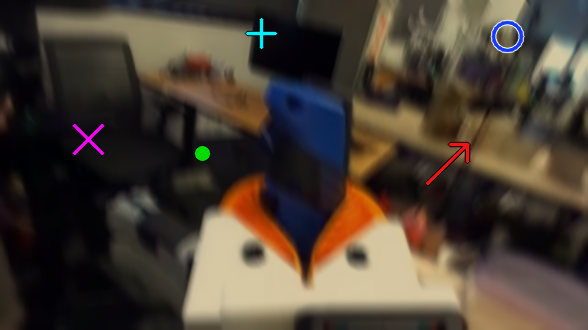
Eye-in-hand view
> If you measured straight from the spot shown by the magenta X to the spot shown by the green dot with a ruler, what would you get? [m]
approximately 0.92m
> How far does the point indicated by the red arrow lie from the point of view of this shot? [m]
approximately 2.07m
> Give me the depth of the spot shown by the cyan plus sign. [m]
approximately 1.89m
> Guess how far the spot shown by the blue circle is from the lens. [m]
approximately 4.52m
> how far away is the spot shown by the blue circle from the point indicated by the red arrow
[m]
approximately 3.41m
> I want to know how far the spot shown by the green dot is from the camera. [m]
approximately 1.05m
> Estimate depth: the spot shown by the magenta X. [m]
approximately 1.62m
